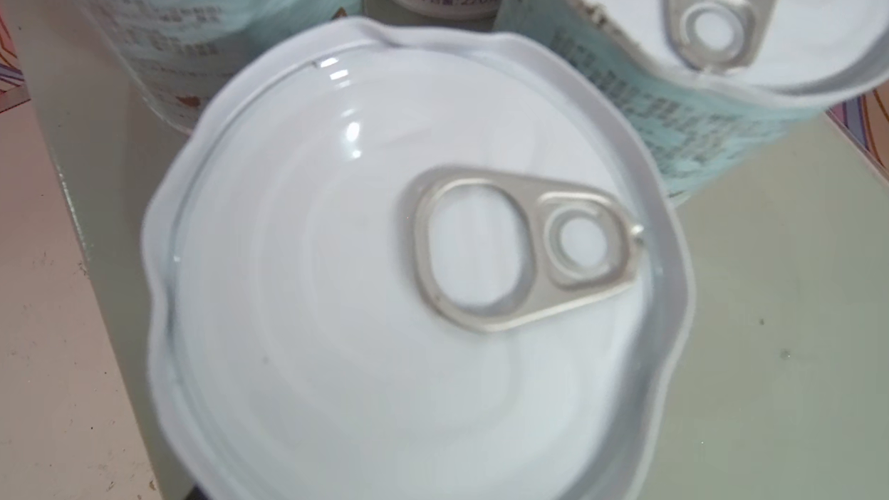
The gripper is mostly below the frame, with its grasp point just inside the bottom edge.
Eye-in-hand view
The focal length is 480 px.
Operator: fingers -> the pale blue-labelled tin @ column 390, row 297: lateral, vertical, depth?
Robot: Right: 1 mm / up: 47 mm / back: 8 mm.
